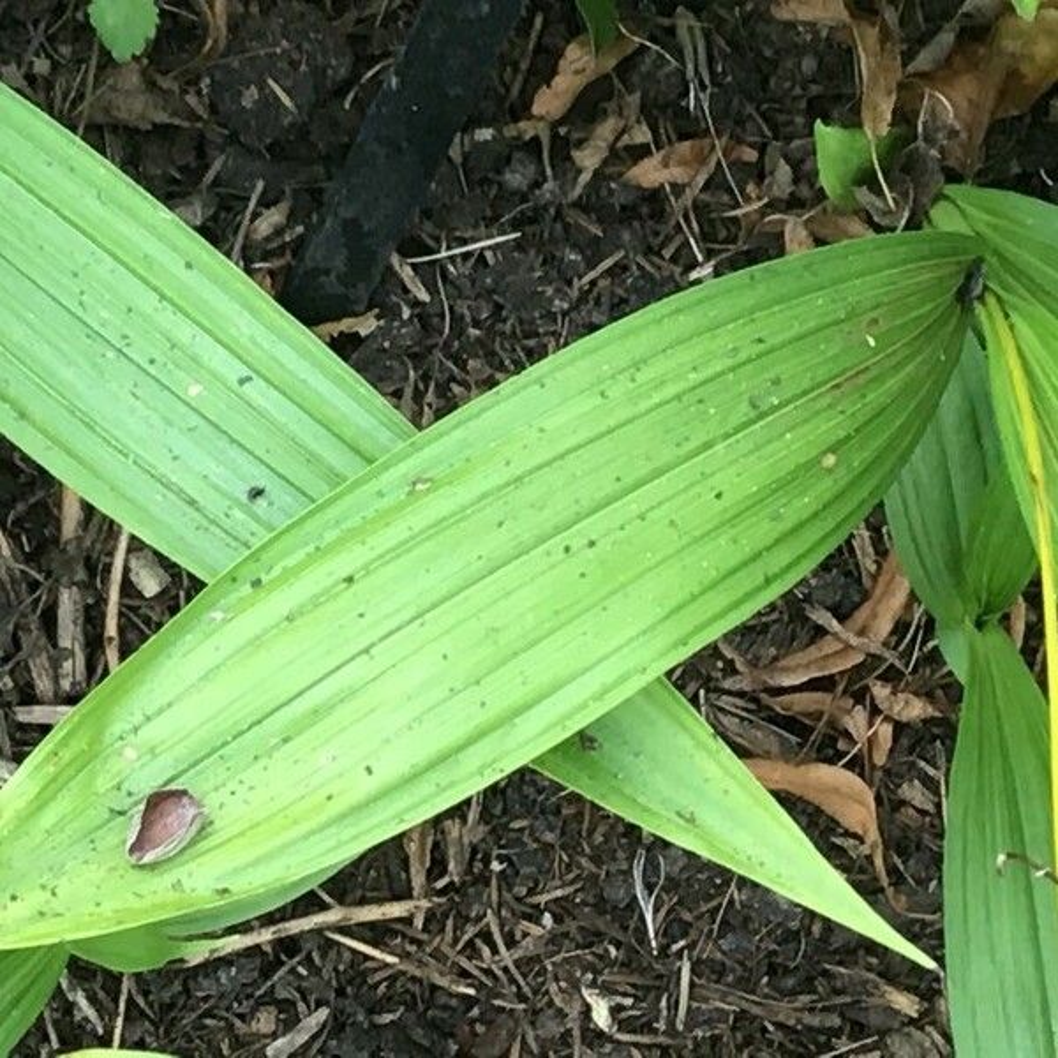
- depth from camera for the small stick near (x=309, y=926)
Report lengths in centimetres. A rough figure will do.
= 65
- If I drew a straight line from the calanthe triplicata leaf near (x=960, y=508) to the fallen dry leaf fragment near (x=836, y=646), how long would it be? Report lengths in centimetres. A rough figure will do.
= 8
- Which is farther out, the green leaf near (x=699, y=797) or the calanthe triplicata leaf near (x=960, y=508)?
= calanthe triplicata leaf
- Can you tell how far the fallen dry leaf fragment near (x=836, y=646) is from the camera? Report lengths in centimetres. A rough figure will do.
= 65
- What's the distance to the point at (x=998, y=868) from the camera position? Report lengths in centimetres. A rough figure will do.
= 56
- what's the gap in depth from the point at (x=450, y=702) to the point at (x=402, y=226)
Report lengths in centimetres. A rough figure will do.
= 16
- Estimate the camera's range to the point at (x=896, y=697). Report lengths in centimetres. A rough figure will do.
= 66
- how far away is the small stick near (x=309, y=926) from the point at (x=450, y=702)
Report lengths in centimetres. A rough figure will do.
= 21
